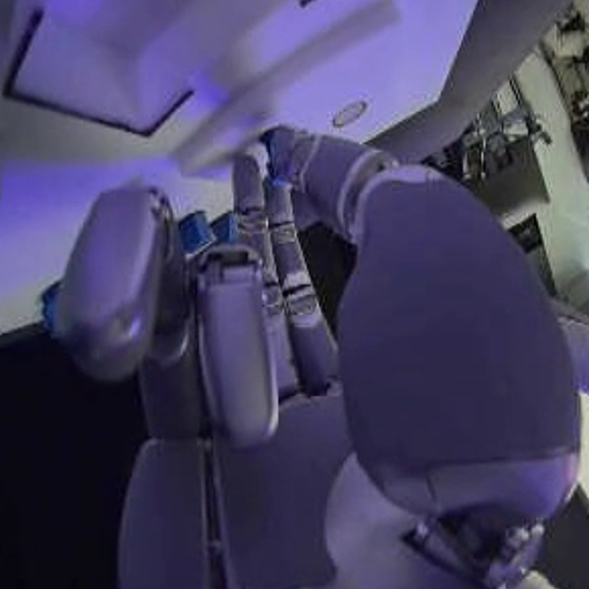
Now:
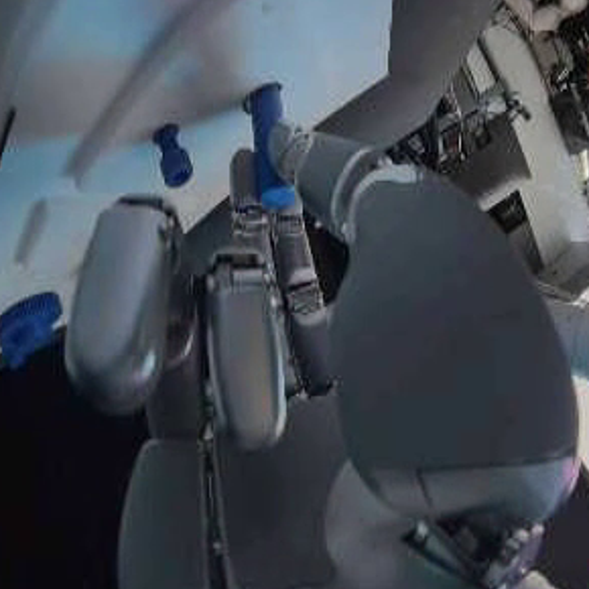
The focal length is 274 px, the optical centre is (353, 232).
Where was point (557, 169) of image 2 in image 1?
[575, 195]
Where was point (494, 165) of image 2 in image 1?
[514, 187]
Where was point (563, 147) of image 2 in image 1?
[582, 173]
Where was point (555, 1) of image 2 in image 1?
[581, 27]
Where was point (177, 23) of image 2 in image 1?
[314, 44]
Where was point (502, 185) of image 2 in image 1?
[521, 207]
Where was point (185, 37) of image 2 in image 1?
[315, 56]
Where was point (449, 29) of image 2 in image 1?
[495, 64]
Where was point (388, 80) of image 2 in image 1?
[438, 104]
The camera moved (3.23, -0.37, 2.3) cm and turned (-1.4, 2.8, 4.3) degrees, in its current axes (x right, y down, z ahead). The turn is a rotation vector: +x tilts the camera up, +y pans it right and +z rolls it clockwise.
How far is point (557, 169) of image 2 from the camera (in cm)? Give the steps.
Same point in image 1: (575, 195)
Lens distortion: too large to triangulate
Depth ≈ 263.8 cm
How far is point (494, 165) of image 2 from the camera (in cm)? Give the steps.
Same point in image 1: (514, 187)
Lens distortion: too large to triangulate
Depth ≈ 138.2 cm
